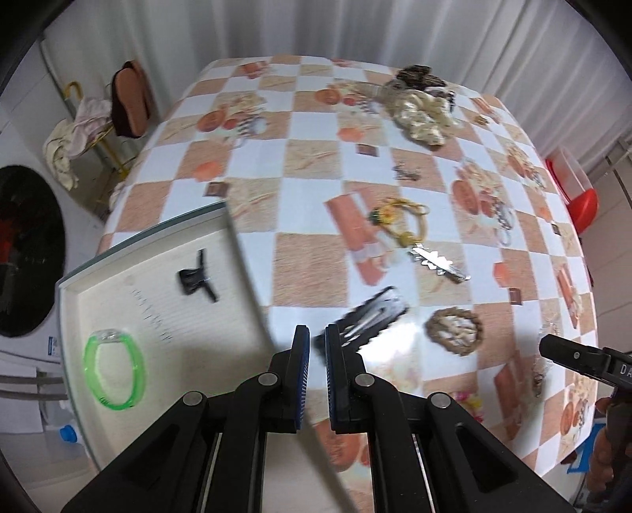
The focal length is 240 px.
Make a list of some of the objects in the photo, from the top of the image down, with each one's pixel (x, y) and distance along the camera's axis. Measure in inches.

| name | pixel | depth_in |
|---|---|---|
| beige scrunchie | [427, 118] | 11.1 |
| yellow hair tie | [386, 214] | 10.6 |
| silver hair clip | [431, 259] | 10.1 |
| black hair clip | [190, 280] | 8.2 |
| white box | [186, 343] | 7.5 |

